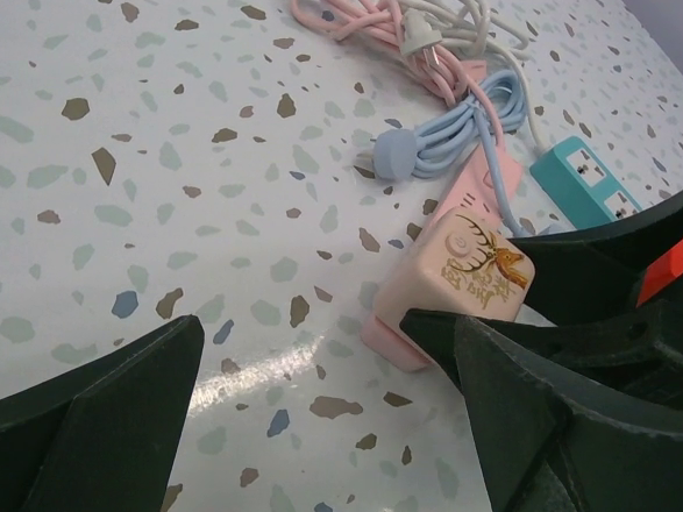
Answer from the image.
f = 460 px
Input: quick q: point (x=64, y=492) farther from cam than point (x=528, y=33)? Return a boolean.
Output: false
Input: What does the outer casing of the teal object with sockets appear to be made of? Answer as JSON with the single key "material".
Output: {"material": "plastic"}
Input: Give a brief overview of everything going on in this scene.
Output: A black gripper is around a pale pink block-shaped object with a printed picture and lettering, above a white surface scattered with green, brown and blue flecks. Behind it are bundled pink, light blue and whitish cords with plugs, along with a pink strip and a teal strip with sockets.
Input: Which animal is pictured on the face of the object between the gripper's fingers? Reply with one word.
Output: Deer
